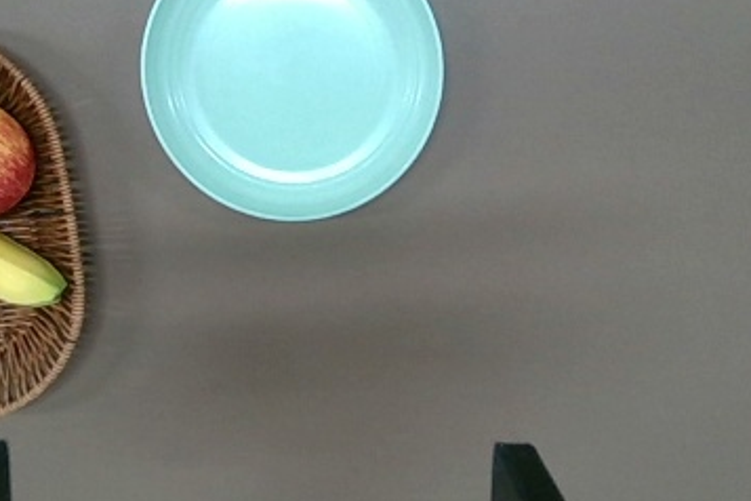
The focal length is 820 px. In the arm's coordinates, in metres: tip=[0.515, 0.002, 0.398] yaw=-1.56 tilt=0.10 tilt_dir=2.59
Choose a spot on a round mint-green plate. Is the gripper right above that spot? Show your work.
Round mint-green plate: pixel (291, 57)
Spot straight below the gripper: (320, 143)
Gap right in the image ≈ -0.018 m
Gap up in the image ≈ 0.059 m
Image right, in the arm's axes = (cos(yaw), sin(yaw)) = (cos(-1.56), sin(-1.56)) = (0.011, -1.000)
Image up, in the arm's axes = (-sin(yaw), cos(yaw)) = (1.000, 0.011)
Move = gap right × image right + gap up × image up = -0.018 × (0.011, -1.000) + 0.059 × (1.000, 0.011) = (0.059, 0.019) m
Goal = tip + move = (0.515, 0.002) + (0.059, 0.019) = (0.574, 0.021) m
Distance to move = √(0.059² + 0.019²) = 0.062 m
Lined up (within 0.02 m)? 0.062 ≥ 0.02, so no
